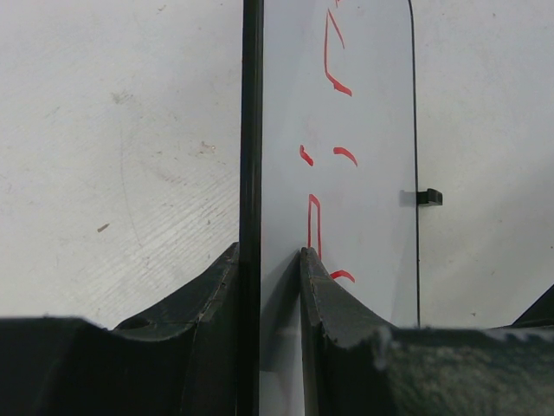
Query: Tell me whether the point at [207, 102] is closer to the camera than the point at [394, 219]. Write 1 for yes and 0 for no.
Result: 0
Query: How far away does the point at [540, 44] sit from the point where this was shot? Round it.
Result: 44 centimeters.
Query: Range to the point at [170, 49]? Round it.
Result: 38 centimeters.
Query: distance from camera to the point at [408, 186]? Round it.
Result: 36 centimeters.
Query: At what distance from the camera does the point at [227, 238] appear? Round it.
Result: 37 centimeters.
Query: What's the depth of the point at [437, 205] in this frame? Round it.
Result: 40 centimeters.
